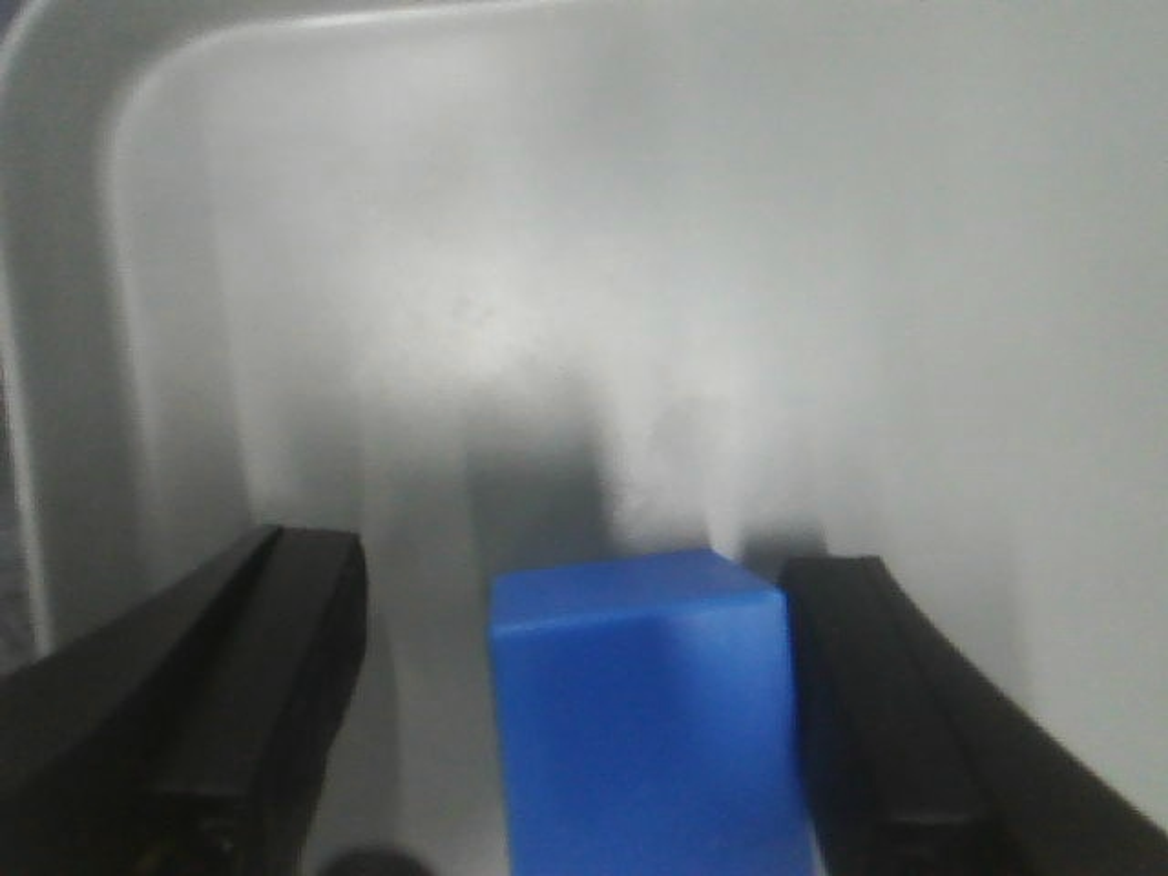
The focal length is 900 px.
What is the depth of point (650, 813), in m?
0.101
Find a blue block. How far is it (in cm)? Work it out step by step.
Location: (646, 685)
Edges: (501, 736), (793, 709)
Span in pixels = √((793 − 501)² + (736 − 709)²) = 293 px
True span ≈ 3.3 cm
Depth = focal length × true span ÷ span in pixels = 900 × 3.3 ÷ 293 = 10.1 cm
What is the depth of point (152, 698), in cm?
7.5
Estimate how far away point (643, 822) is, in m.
0.101
